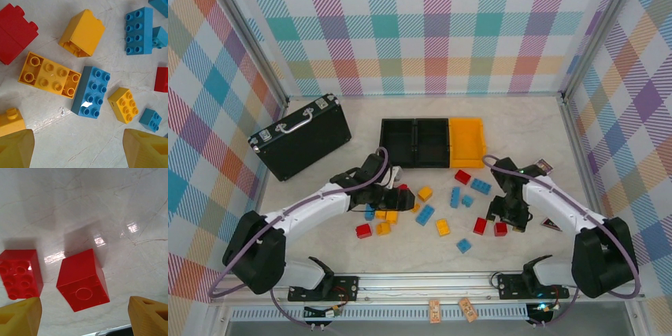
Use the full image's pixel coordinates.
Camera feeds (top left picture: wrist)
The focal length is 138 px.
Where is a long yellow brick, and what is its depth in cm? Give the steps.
Location: (49, 75)
Edge pixels: (23, 66), (77, 85)
Size in the image = √((77 − 23)² + (85 − 66)²) = 57 px
Physical size ≈ 6.2 cm
Depth = focal length × physical size ÷ size in the image = 138 × 6.2 ÷ 57 = 15.0 cm
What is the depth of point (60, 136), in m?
0.18
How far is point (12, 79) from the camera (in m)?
0.14
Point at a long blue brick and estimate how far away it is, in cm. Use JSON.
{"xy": [91, 92], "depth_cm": 17.3}
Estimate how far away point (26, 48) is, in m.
0.15
